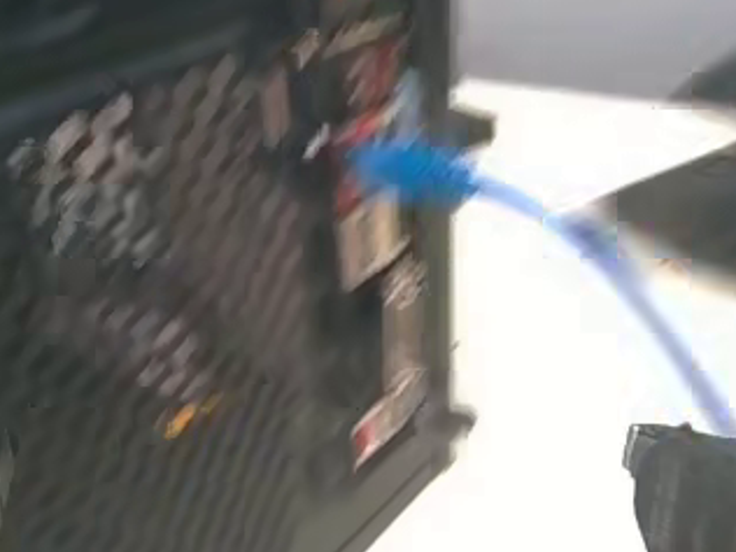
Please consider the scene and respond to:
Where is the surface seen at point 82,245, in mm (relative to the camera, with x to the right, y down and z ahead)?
(-53, -6, 166)

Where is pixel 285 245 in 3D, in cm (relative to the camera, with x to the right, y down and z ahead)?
(-2.0, -0.7, 22.0)

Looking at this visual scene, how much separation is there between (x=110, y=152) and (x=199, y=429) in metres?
0.07

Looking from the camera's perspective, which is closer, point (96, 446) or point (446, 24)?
point (96, 446)

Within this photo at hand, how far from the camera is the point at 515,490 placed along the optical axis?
329 mm

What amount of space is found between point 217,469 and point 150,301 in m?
0.05

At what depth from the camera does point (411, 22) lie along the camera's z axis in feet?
0.81

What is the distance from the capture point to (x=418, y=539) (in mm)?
308

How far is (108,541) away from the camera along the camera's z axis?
18.8 cm

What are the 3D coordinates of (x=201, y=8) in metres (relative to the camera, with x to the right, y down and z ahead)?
(-0.033, -0.052, 0.181)

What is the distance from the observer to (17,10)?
0.14 m

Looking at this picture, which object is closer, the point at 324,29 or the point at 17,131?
the point at 17,131

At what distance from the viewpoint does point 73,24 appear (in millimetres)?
155

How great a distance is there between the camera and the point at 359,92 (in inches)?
9.24

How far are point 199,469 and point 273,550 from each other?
0.05m

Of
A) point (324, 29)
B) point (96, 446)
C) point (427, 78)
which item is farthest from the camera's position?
point (427, 78)

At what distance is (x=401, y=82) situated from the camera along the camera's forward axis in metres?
0.25

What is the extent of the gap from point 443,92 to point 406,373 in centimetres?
8.6

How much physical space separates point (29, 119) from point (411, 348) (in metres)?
0.16

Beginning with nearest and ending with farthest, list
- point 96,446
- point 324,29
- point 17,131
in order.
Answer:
point 17,131, point 96,446, point 324,29

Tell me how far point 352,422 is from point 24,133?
146 mm

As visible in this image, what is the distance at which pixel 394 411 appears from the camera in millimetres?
292

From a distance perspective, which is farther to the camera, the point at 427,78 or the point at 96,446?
the point at 427,78
